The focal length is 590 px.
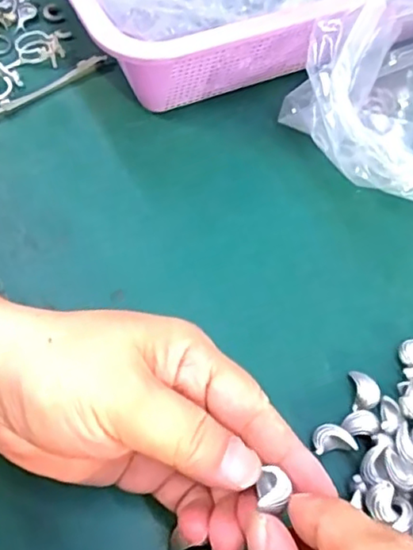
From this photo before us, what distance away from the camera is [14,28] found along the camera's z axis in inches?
16.20

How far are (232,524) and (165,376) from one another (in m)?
0.06

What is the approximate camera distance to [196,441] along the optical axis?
20.8 cm

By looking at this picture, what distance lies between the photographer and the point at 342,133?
311 mm

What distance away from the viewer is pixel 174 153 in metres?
0.37

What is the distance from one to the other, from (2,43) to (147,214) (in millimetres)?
178

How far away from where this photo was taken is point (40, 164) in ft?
1.17

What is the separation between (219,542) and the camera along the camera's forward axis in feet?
0.72

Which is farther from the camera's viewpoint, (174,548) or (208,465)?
(174,548)

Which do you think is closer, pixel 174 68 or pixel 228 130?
pixel 174 68

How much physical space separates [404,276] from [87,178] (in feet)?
0.64

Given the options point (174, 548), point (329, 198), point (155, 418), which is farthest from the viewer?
point (329, 198)

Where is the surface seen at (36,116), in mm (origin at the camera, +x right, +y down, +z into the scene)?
(-110, -104, 376)

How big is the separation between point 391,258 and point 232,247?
93 millimetres

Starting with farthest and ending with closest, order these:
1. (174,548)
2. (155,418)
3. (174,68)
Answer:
(174,68) → (174,548) → (155,418)

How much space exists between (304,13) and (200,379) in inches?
8.52

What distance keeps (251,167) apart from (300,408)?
152 millimetres

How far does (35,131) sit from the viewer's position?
369 millimetres

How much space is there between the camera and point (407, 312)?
333 mm

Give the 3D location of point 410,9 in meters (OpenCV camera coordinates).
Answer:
(0.118, -0.154, 0.333)

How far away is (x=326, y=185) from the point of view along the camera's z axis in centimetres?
36.7

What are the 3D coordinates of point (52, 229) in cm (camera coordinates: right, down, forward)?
(-8.8, -2.7, 33.9)

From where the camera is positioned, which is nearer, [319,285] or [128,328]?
[128,328]
